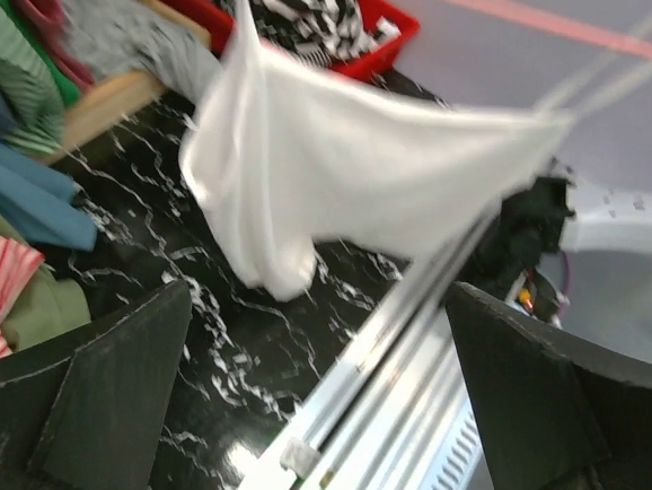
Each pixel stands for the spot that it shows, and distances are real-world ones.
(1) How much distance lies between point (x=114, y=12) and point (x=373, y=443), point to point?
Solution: 23.7 inches
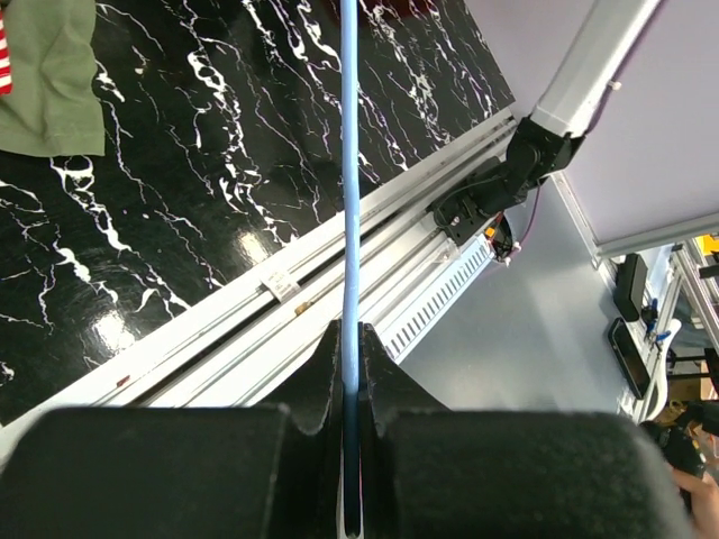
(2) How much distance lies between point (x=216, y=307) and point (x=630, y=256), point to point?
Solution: 34.4 inches
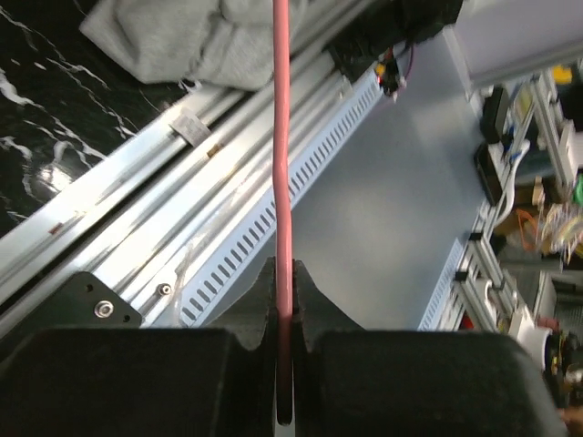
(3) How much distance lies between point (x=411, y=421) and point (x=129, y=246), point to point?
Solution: 12.7 inches
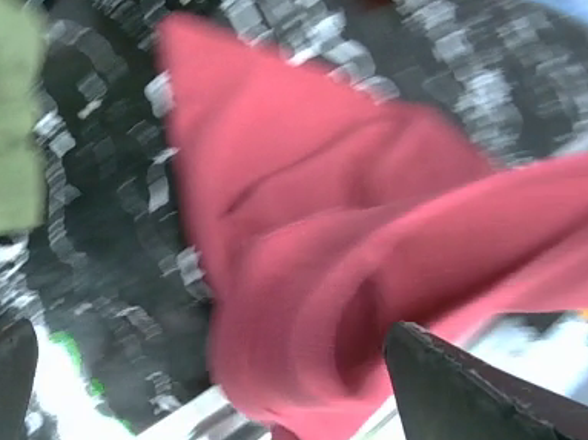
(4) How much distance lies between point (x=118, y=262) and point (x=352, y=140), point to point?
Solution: 8.4 inches
